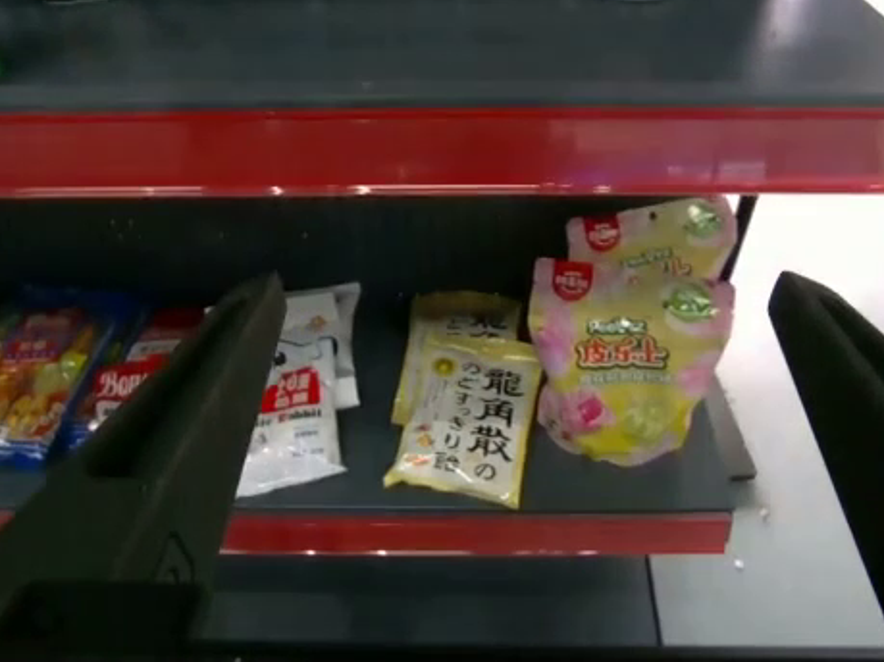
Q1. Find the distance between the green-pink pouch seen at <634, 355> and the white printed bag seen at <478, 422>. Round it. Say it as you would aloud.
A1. Eighteen centimetres.

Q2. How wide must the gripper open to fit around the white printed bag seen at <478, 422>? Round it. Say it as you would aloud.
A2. Twelve centimetres.

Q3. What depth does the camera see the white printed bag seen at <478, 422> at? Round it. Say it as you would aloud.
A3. Sixty-five centimetres.

